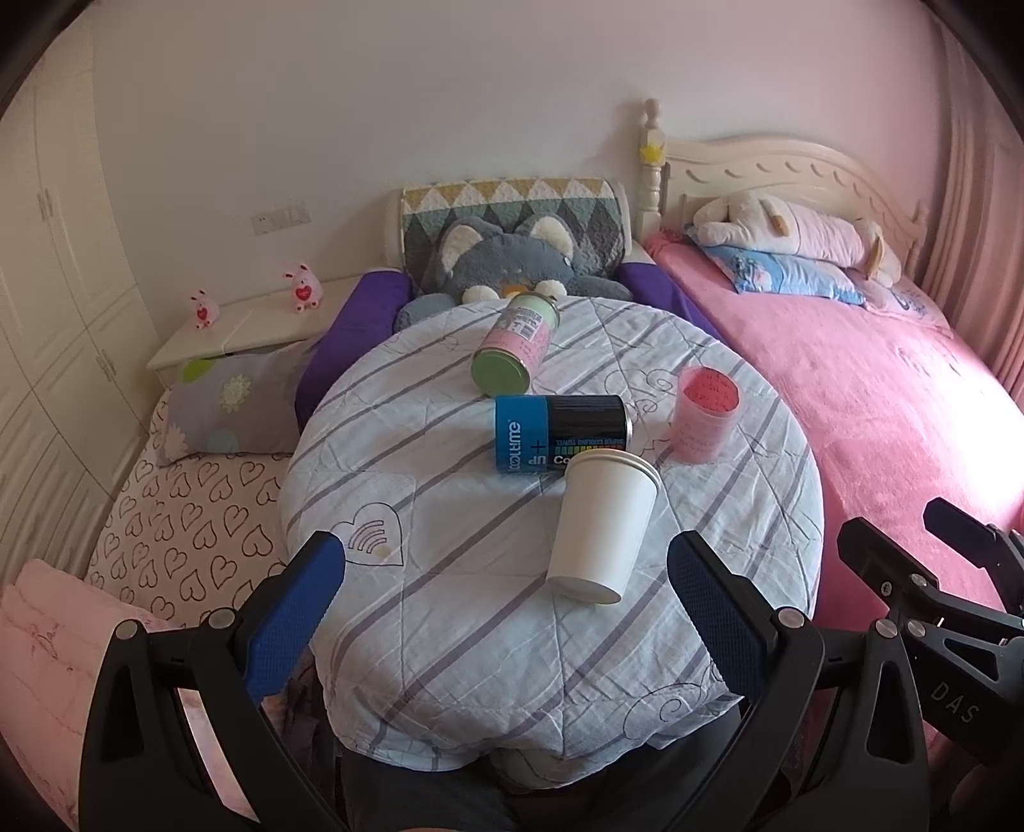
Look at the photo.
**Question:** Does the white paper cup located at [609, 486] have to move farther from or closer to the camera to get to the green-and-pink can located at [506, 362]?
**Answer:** farther

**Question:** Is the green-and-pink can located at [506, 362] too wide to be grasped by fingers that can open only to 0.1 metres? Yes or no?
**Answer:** No

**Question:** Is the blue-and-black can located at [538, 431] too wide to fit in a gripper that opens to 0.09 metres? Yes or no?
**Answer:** No

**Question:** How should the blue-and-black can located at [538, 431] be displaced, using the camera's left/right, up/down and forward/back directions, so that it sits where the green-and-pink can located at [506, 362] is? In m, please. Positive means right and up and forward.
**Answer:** [-0.025, 0.066, 0.076]

